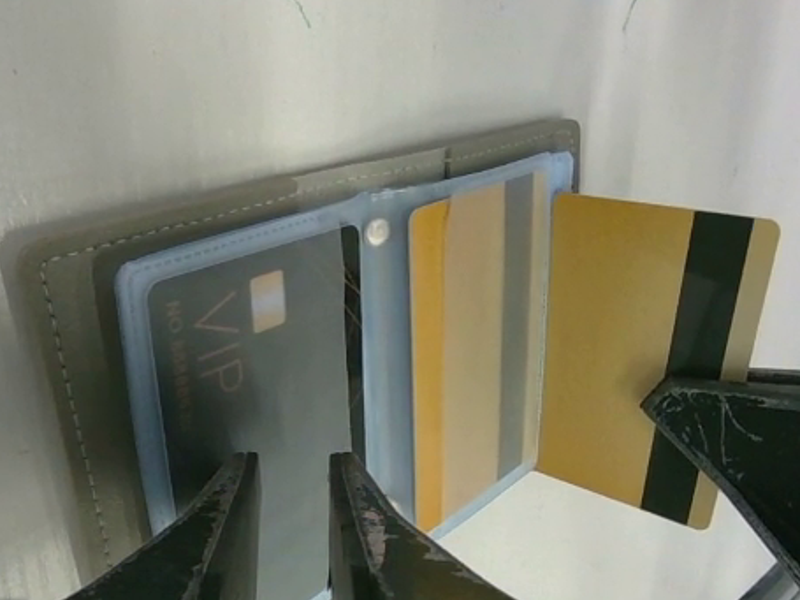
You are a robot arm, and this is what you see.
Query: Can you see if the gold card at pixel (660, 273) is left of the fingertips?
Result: No
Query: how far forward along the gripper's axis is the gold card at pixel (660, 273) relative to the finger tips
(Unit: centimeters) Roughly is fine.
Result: About 6cm
